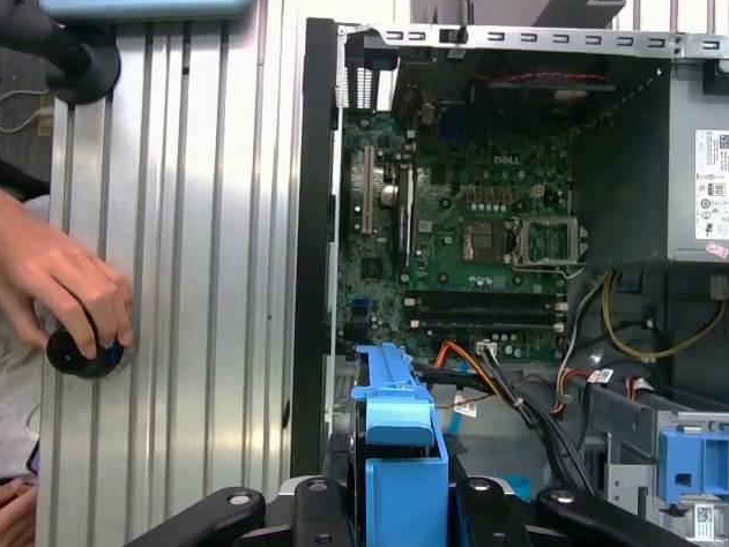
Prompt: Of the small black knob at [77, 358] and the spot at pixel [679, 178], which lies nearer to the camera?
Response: spot at pixel [679, 178]

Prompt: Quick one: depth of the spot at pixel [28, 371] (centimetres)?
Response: 67.7

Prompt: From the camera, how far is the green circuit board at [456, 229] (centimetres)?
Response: 46.0

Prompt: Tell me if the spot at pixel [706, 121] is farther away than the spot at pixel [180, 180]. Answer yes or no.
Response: no

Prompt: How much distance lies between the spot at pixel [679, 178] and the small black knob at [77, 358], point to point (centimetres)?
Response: 51.8

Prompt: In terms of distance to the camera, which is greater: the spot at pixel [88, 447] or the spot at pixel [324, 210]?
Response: spot at pixel [88, 447]

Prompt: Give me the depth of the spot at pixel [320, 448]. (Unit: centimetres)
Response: 30.1

